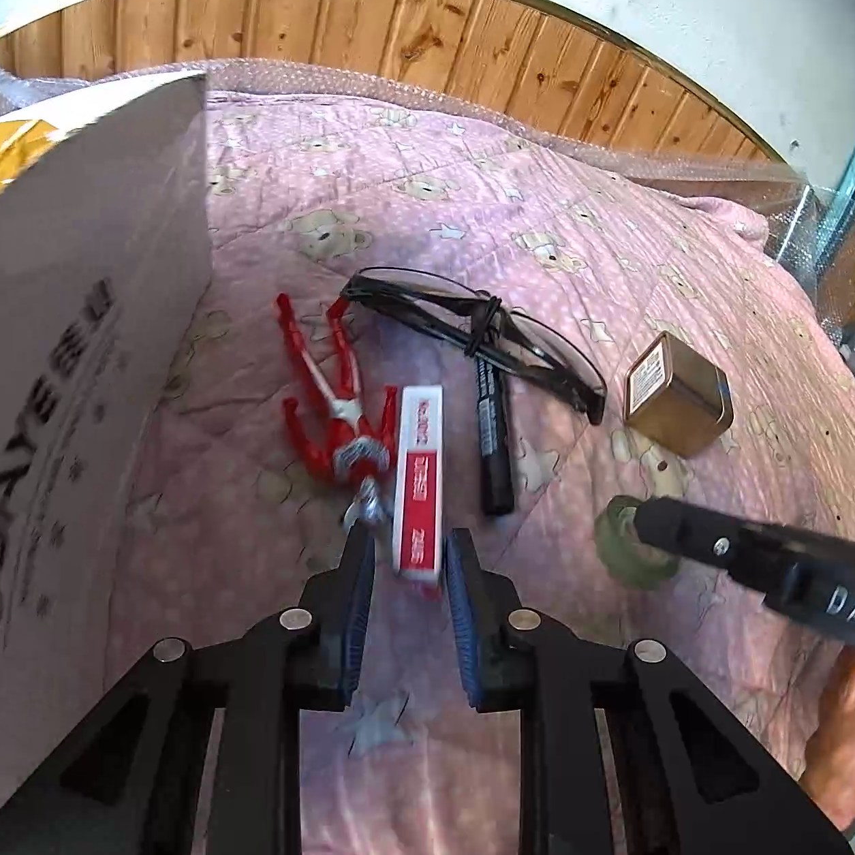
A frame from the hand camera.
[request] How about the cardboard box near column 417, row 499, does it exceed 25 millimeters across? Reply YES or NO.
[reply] NO
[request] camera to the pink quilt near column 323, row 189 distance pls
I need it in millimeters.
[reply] 283 millimeters
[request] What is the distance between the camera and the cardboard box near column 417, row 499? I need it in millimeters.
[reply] 128 millimeters
